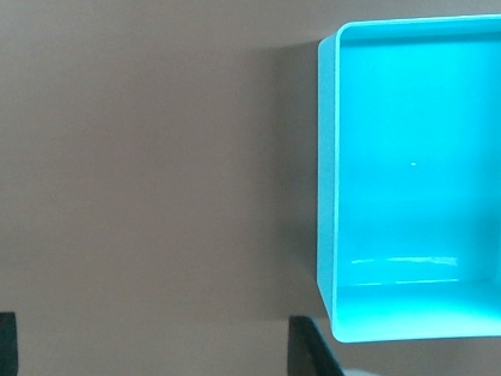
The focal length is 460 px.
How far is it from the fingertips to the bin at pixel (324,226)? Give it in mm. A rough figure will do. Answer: 383 millimetres.
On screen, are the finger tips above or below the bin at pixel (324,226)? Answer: Below.
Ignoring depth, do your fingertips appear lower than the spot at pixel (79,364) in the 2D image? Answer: No.
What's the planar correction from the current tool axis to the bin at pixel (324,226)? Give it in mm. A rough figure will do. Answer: Right: 166 millimetres, then down: 59 millimetres.
